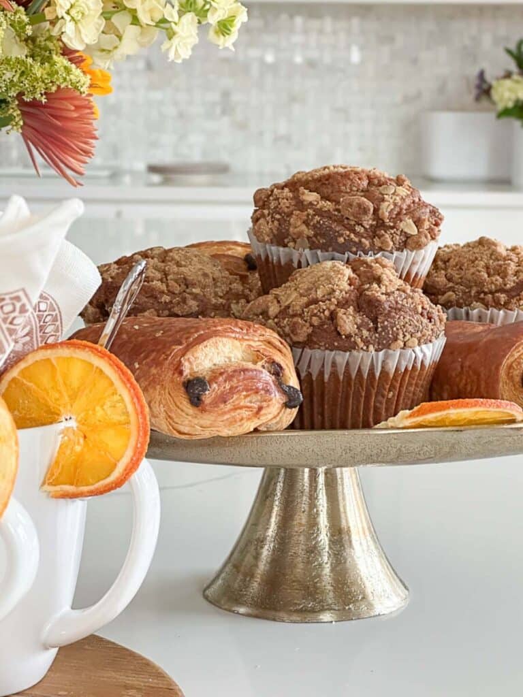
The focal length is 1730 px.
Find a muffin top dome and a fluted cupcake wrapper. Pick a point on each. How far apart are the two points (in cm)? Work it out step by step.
Muffin top dome: at (349, 308), depth ≈ 77.7 cm
Fluted cupcake wrapper: at (296, 259), depth ≈ 84.3 cm
Difference in the image plane ≈ 3.4 cm
Depth difference = 84.3 - 77.7 = 6.6 cm
Straight-line distance = sqrt(difference in the image plane^2 + depth difference^2) = sqrt(3.4^2 + 6.6^2) = 7.4 cm
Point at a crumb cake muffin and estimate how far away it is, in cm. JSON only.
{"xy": [355, 341], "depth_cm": 77.8}
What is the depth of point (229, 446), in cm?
69.4
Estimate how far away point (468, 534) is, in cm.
86.6
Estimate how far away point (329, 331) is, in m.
0.78
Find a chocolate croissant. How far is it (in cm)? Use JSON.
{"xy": [208, 374], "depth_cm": 70.1}
